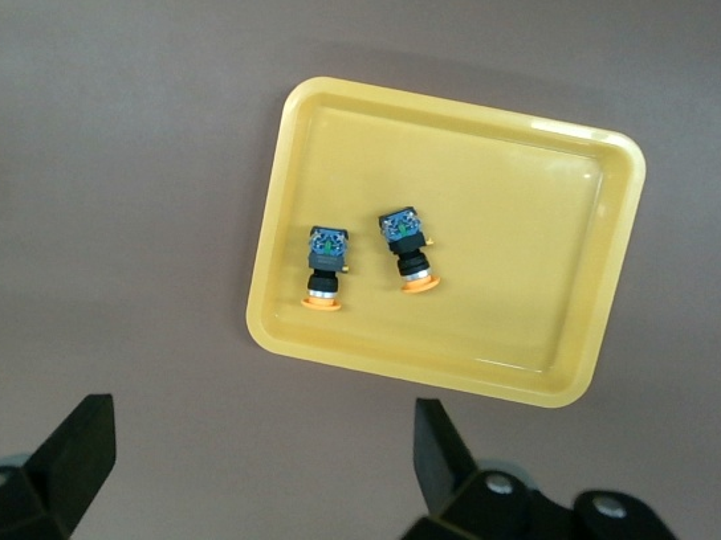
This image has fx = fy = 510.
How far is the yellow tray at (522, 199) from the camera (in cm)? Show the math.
Real size ≈ 32.8 cm
Edges: (265, 208), (618, 276)
Size in pixels = √((618 - 265)² + (276 - 208)²) = 359 px
Distance from the camera = focal length · real size / size in pixels = 510 · 32.8 / 359 = 46.6 cm
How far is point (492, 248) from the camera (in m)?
0.494
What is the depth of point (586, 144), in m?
0.461
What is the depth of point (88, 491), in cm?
13.1
